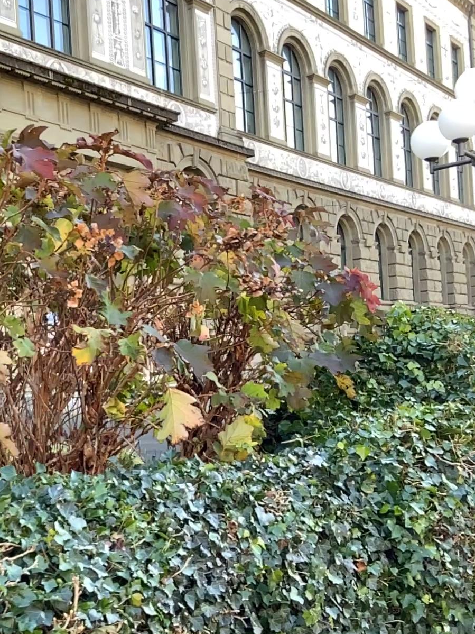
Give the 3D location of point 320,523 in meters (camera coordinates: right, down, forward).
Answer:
(0.29, 0.72, 2.94)

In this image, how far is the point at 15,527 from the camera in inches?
81.5

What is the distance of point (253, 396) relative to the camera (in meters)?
3.45

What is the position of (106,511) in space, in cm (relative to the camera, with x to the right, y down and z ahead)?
(-37, 55, 235)

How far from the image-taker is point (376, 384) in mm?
4382

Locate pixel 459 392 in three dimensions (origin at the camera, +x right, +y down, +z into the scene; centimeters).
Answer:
(113, 38, 433)

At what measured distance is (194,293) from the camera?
128 inches

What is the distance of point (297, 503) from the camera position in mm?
2967

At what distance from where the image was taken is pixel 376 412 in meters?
3.89

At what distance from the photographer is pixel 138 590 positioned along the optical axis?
2101 mm

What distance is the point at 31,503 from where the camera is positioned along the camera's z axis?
2237mm

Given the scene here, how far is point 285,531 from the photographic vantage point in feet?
9.09
